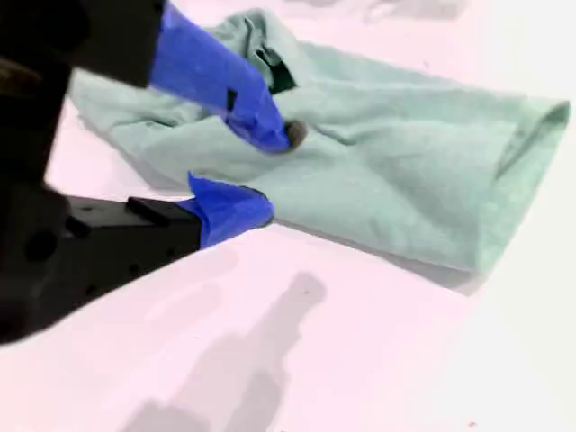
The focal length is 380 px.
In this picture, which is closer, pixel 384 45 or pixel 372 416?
pixel 372 416

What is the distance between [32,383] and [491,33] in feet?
1.133

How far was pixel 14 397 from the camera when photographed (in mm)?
184

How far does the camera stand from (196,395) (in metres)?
0.167

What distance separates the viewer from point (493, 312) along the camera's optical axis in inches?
6.29

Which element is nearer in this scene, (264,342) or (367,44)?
(264,342)

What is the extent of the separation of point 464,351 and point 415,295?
0.030 m

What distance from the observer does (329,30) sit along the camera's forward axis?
1.033 ft

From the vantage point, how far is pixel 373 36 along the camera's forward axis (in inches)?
11.69

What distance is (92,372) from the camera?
0.601 feet

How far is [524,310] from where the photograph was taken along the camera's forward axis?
0.518 ft

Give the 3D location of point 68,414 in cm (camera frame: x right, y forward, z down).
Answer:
(-10.4, 17.4, 9.9)

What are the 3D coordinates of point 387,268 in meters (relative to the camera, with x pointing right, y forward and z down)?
(0.037, 0.182, 0.031)

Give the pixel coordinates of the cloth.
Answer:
[396,171]

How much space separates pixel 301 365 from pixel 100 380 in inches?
3.67

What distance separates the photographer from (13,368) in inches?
7.60

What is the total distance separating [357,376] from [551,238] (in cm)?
10.7

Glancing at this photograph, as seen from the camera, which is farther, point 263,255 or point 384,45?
point 384,45
